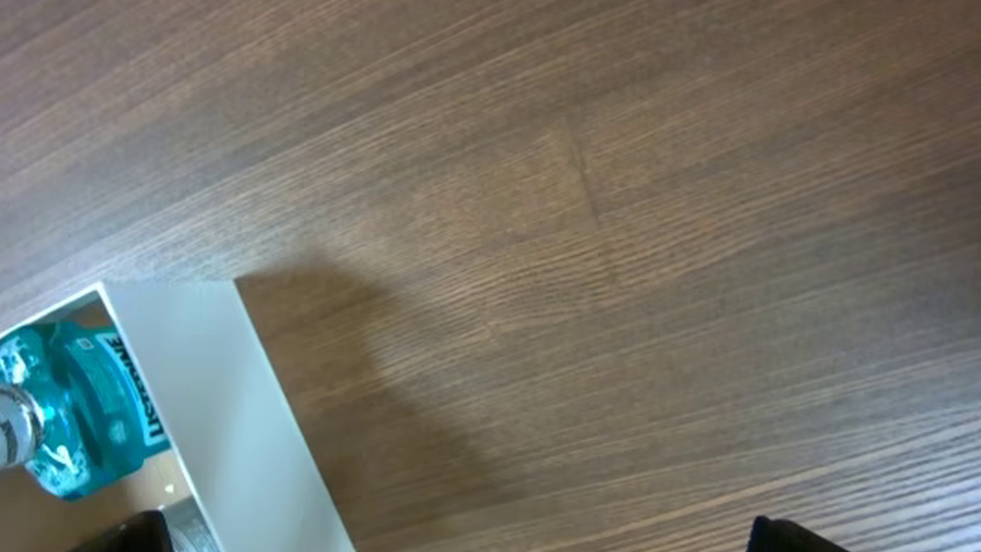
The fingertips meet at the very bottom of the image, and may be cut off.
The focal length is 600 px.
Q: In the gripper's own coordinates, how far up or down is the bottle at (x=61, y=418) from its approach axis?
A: down by 0.061 m
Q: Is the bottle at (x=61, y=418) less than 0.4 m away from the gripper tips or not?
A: yes
